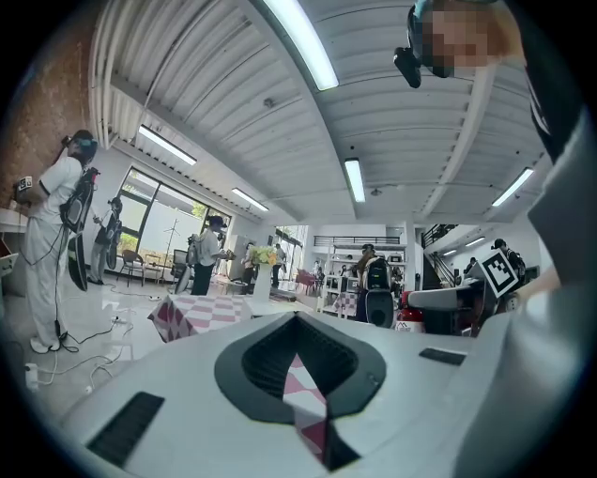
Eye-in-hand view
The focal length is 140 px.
Q1. Please report the distance between the lens and the point at (244, 193). I need it in feet. Leave out the unit.
A1. 10.7

Q2. In this picture, how far from the camera is the point at (198, 260) in feet? Leave out the unit.
A2. 5.6

Q3. Measure the straight-line distance from the point at (222, 265) to the point at (323, 157). I need it in feet. Leave out the unit.
A3. 15.0

Q4. Pick the nearer of the point at (229, 157) and the point at (205, 217).
A4. point at (229, 157)

Q5. From where the camera stands, is the point at (222, 265) or the point at (213, 154) closer?
A5. point at (213, 154)

Q6. Work out how far the point at (213, 154) is from the point at (198, 260). I need it in feet. Leave out the unit.
A6. 6.5

Q7. How far is the point at (323, 157) from where the picture was taken in feet? Leave out the unit.
A7. 7.5

